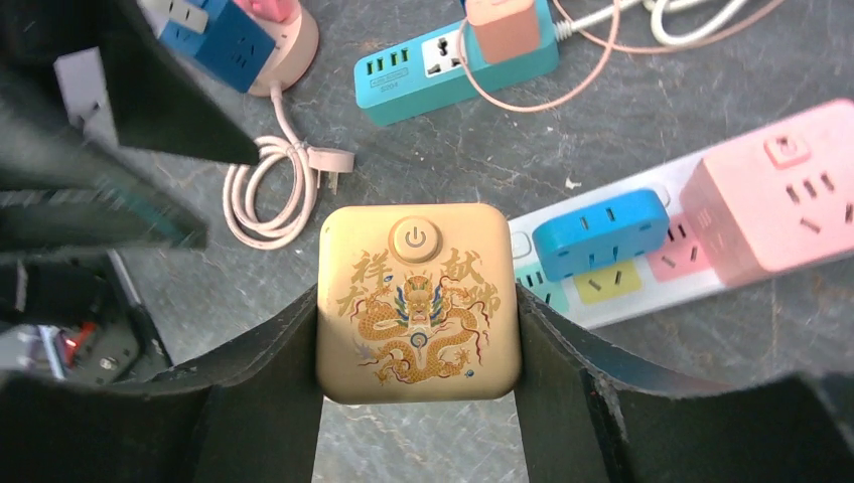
A robot must reject the incorrect claim about distance to the camera. Which does it reject: the beige socket cube near (416, 282) is nearer or the white power strip is nearer? the white power strip is nearer
Suppose the beige socket cube near (416, 282) is moved to where the blue plug block near (609, 231) now sits. Which way does it go in the image, right or left? right
Would the beige socket cube near (416, 282) take up less of the picture if it were relocated to the white power strip's position? yes
Explaining to a person looking back at the camera: is the pink adapter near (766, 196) on their left or right relative to the blue plug block near (609, 231)? left
If a waterline drawn on the image rose steadily from its bottom edge, which of the white power strip or the pink adapter would it reach first? the white power strip
When passing the pink adapter over to the beige socket cube near (416, 282), does the object travel rightward in the photo? no
